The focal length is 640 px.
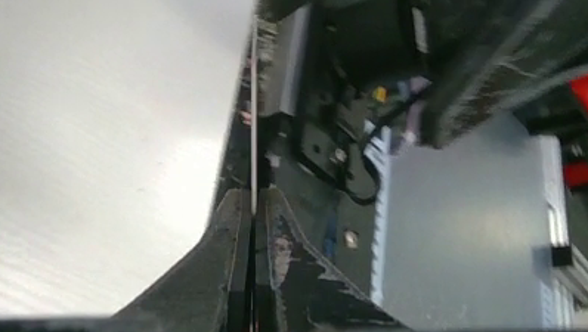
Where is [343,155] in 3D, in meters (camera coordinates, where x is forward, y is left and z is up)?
(0.433, -0.033, 0.008)

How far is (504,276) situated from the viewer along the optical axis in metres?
0.660

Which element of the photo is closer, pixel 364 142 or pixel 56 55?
pixel 56 55

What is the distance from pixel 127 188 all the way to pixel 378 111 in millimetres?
239

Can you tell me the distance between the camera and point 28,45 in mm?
261

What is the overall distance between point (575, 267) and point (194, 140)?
62.0 cm

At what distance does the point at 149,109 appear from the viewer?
0.312m

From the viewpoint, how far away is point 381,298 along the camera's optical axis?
0.460 metres

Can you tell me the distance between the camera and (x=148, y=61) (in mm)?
317

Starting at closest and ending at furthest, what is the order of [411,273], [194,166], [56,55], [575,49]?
[575,49]
[56,55]
[194,166]
[411,273]

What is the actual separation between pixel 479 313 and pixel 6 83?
0.471 meters

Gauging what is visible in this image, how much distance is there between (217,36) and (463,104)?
0.895ft

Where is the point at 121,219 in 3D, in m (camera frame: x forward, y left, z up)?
(0.287, 0.078, -0.024)

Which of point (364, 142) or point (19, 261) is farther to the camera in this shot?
point (364, 142)

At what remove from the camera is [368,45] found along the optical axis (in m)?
0.418

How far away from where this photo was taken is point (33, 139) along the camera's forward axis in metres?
0.256

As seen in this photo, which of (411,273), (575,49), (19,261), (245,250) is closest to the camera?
(245,250)

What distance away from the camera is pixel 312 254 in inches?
3.91

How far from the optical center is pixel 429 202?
0.551 meters

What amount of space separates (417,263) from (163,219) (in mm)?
265

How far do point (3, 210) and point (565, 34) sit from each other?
0.684 ft

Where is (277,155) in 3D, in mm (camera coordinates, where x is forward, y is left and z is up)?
(382, 11, 7)

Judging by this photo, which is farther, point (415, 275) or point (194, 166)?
point (415, 275)
